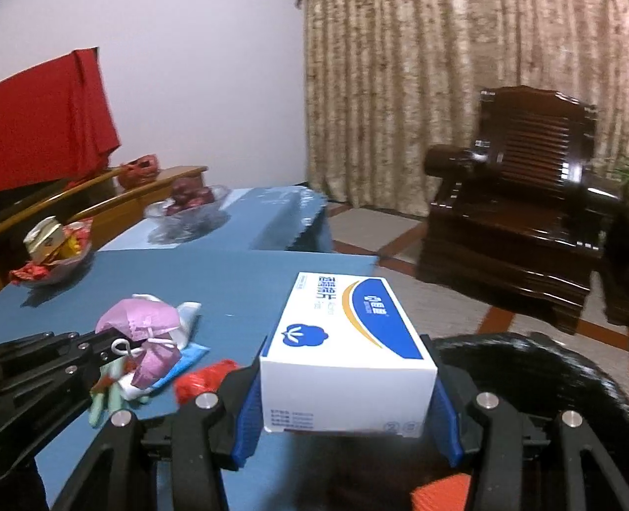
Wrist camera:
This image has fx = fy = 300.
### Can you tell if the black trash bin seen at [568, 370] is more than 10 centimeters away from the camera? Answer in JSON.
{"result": true}

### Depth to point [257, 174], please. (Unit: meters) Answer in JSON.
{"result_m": 2.327}

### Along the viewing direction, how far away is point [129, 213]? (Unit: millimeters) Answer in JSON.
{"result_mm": 1295}

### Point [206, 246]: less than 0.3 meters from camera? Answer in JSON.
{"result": false}

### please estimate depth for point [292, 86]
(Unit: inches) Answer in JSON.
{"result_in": 90.6}

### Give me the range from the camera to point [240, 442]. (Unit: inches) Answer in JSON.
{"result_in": 2.5}

